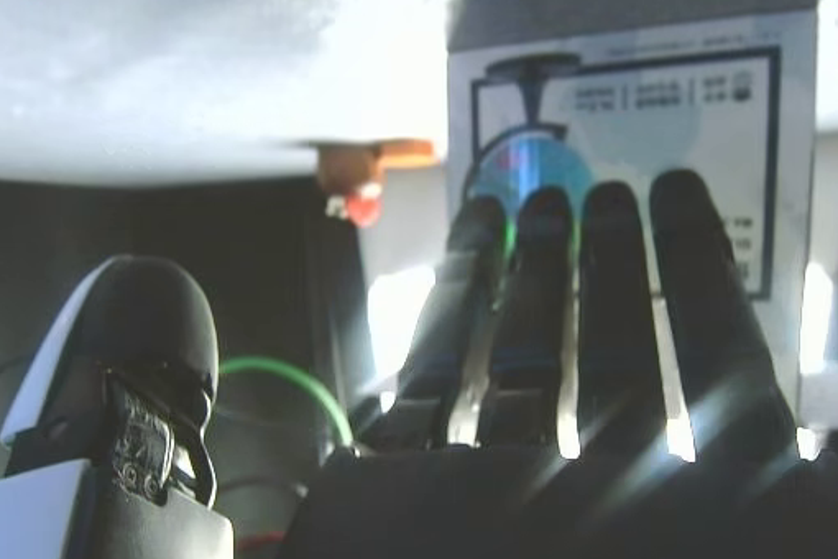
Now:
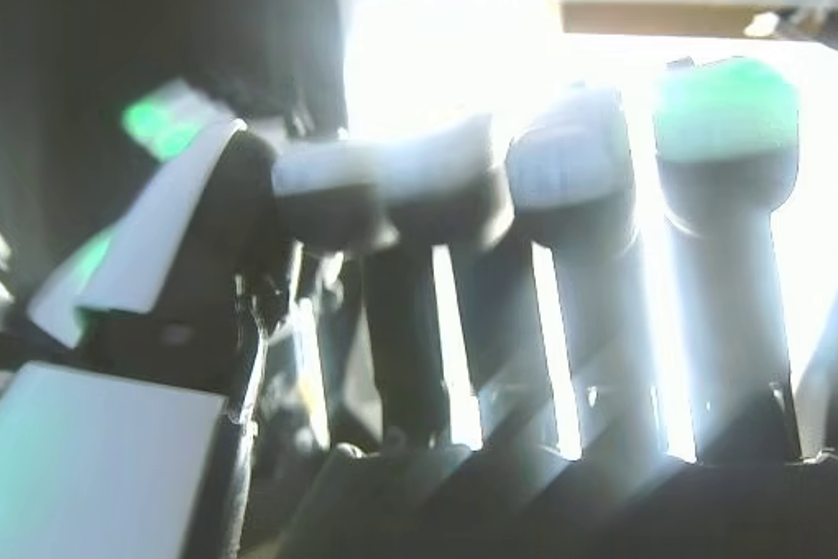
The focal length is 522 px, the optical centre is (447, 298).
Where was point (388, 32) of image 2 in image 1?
[402, 267]
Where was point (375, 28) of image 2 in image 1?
[391, 265]
